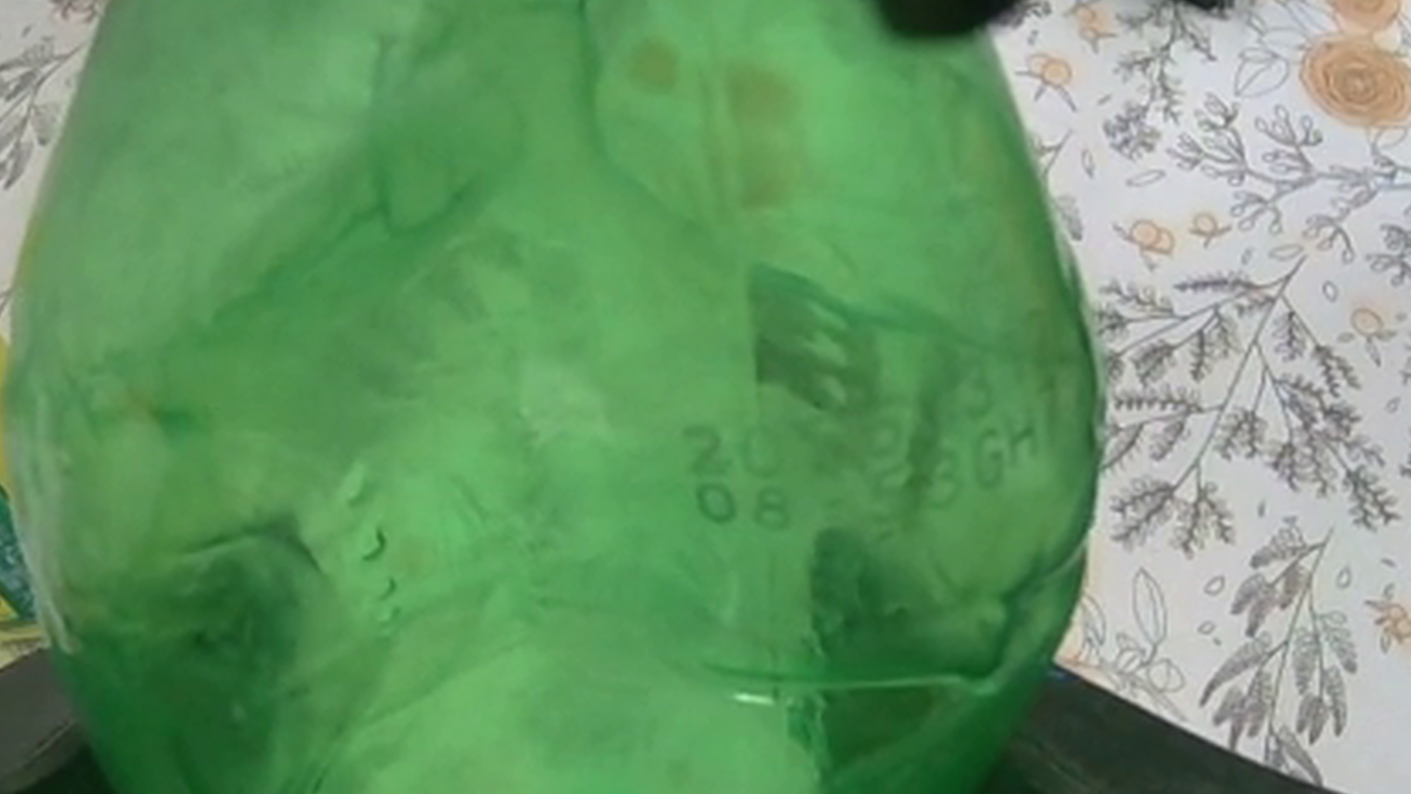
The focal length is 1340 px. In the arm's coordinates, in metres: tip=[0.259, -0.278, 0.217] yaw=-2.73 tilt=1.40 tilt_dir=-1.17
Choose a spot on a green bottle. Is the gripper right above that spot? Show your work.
Green bottle: pixel (551, 391)
Spot straight below the gripper: (554, 556)
Error right in the image ≈ -0.003 m
Error up in the image ≈ -0.025 m (measured parallel to the ground, though from here the point appears above the landing spot)
Image right, in the arm's axes = (cos(yaw), sin(yaw)) = (cos(-2.73), sin(-2.73)) = (-0.916, -0.400)
Image up, in the arm's axes = (-sin(yaw), cos(yaw)) = (0.400, -0.916)
Move = error right × image right + error up × image up = -0.003 × (-0.916, -0.400) + (-0.025) × (0.400, -0.916) = (-0.007, 0.024) m
Target = tip + move = (0.259, -0.278) + (-0.007, 0.024) = (0.252, -0.254) m
Distance to move = √((-0.007)² + 0.024²) = 0.025 m
Lined up (within 0.02 m)? 0.025 ≥ 0.02, so no
